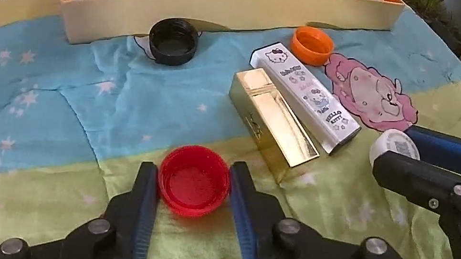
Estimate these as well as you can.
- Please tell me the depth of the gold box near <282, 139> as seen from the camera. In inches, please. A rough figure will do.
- Approx. 5 inches
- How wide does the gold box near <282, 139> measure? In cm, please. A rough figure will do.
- Approx. 2 centimeters
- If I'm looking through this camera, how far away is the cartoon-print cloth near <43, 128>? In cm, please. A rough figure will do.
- Approx. 14 centimeters
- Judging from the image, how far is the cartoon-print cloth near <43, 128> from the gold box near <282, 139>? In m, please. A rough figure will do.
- Approx. 0.12 meters
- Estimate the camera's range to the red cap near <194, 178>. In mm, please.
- Approx. 124 millimeters
